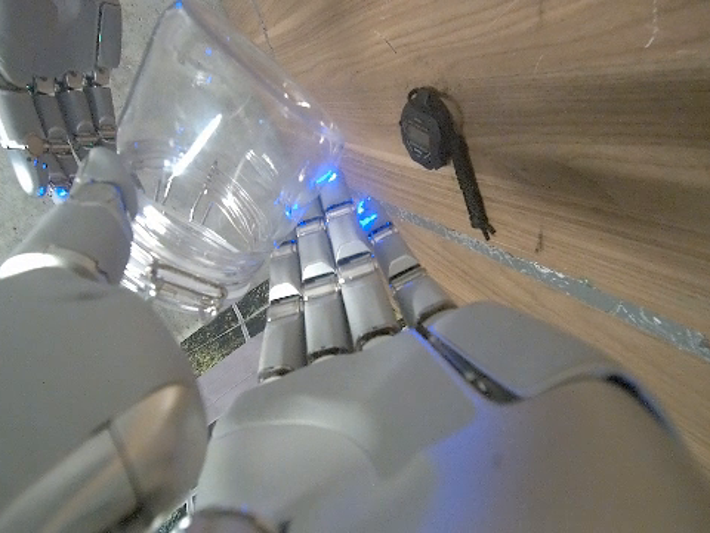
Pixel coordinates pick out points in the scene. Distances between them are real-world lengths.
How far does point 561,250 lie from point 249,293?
0.886 m

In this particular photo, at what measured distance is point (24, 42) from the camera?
0.189m

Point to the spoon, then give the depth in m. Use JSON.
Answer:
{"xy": [440, 148], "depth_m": 0.333}

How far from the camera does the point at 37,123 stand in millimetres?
215

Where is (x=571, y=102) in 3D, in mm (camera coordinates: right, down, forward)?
(134, -95, 231)

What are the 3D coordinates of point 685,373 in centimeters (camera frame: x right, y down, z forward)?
(22.1, 6.7, 25.4)

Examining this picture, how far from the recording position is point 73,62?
228 millimetres

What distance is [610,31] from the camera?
198 millimetres

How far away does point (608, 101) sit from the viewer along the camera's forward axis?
21.4 cm

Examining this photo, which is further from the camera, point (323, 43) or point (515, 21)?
point (323, 43)

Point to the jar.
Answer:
(204, 165)

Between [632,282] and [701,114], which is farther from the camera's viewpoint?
[632,282]

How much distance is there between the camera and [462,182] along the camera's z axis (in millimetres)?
336

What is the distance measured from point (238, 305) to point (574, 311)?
0.868 meters

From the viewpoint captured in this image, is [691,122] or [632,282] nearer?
[691,122]

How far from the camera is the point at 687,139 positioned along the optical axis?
0.635 feet

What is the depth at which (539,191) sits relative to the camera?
0.928 ft

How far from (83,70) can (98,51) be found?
0.019m

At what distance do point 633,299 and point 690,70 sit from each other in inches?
5.41
